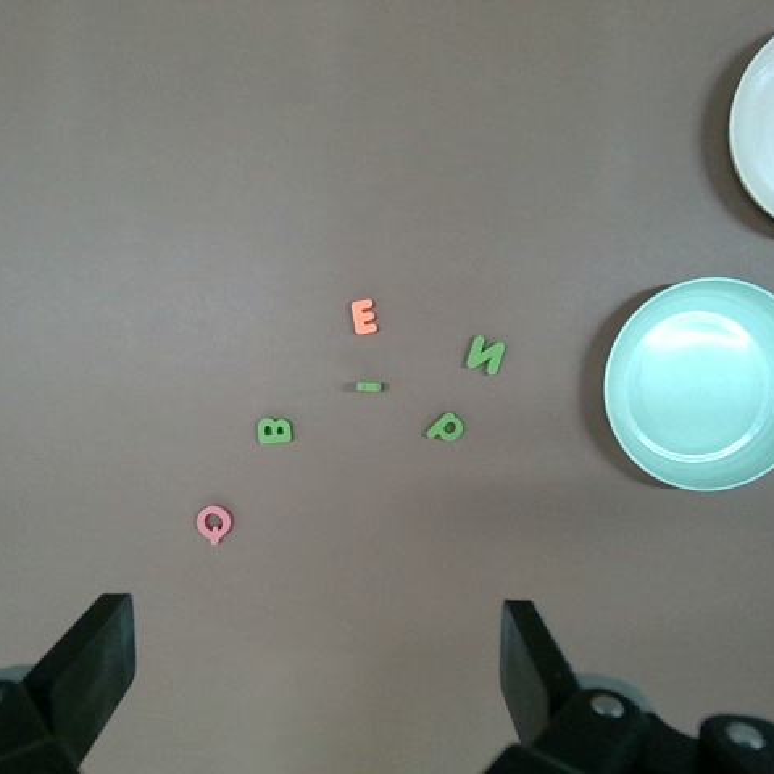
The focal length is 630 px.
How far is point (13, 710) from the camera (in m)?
0.101
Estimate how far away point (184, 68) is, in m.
0.583
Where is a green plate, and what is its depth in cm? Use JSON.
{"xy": [713, 371], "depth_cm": 59.4}
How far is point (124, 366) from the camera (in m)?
0.605
